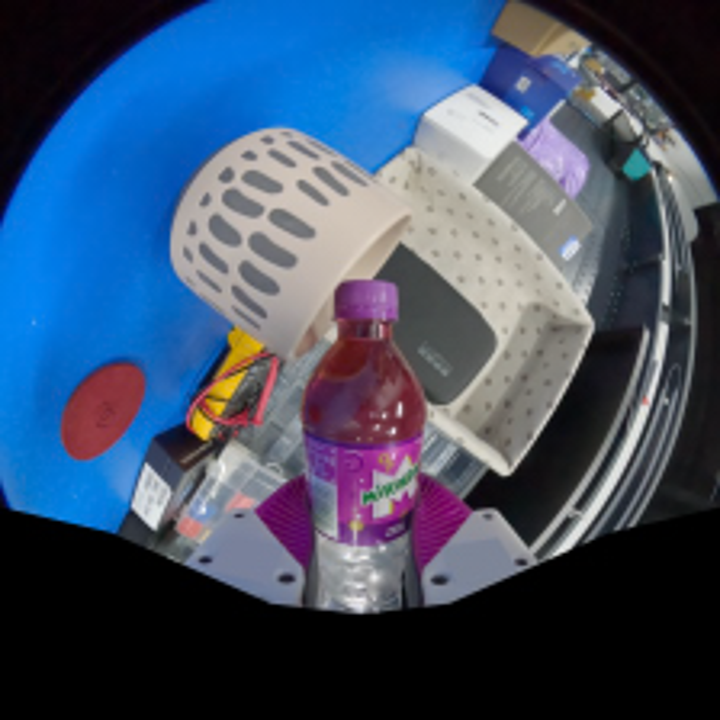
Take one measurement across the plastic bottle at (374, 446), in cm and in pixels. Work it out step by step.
Real size ≈ 4.4 cm
Edge pixels: (306, 446), (419, 446)
Apparent size = 419 - 306 = 113 px
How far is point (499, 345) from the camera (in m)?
0.36
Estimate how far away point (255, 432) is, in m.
0.36
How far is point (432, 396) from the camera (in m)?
0.28
